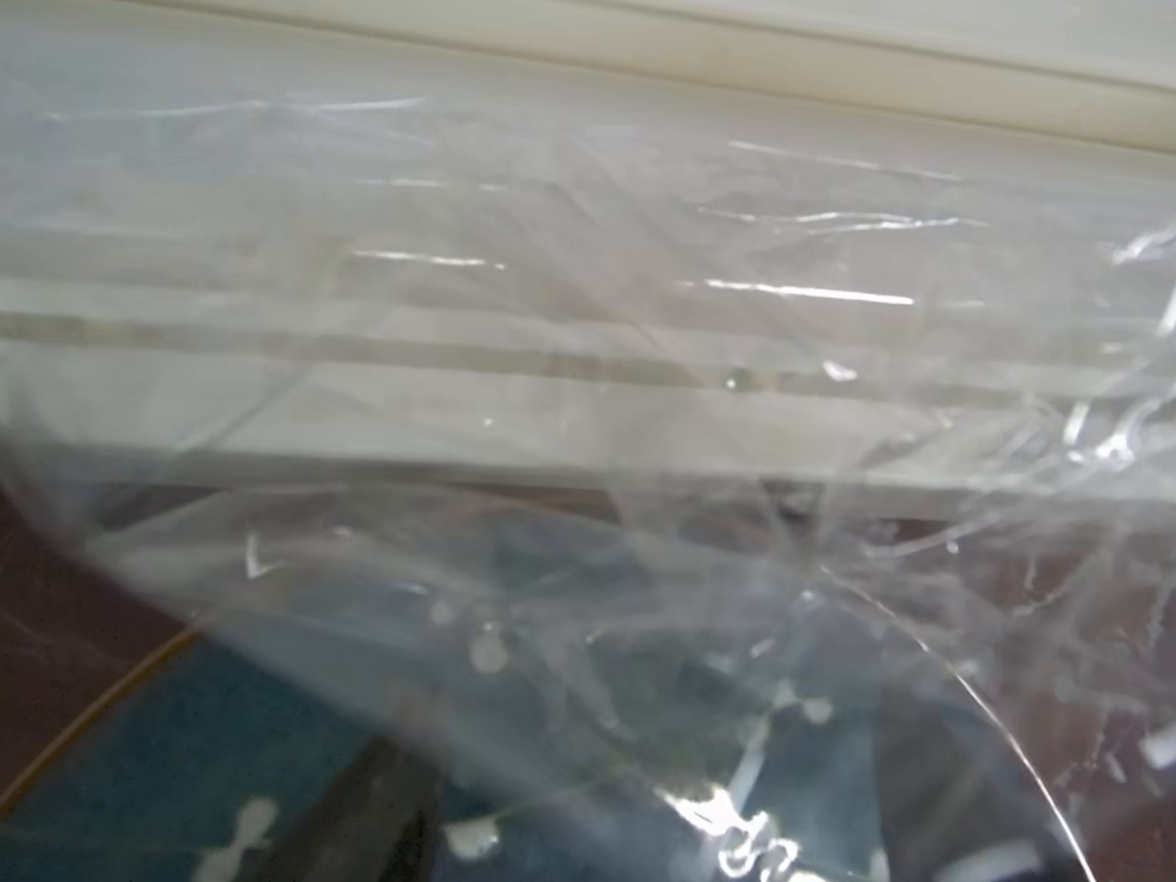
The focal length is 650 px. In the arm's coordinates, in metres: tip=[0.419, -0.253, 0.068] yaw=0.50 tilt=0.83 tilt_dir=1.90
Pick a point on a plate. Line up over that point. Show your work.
Plate: at (117, 790)
Spot straight below the gripper: (616, 679)
Gap right in the picture ~ -0.084 m
Gap up in the picture ~ -0.011 m
Picture right, in the arm's axes = (cos(yaw), sin(yaw)) = (cos(0.50), sin(0.50)) = (0.878, 0.479)
Picture up, in the arm's axes = (-sin(yaw), cos(yaw)) = (-0.479, 0.878)
Move = gap right * picture right + gap up * picture up = -0.084 * (0.878, 0.479) + (-0.011) * (-0.479, 0.878) = (-0.068, -0.050) m
Target = tip + move = (0.419, -0.253) + (-0.068, -0.050) = (0.351, -0.303) m
Length of the move = sqrt((-0.068)**2 + (-0.050)**2) = 0.084 m
Lined up before the move (within 0.02 m)? 0.084 >= 0.02, so no
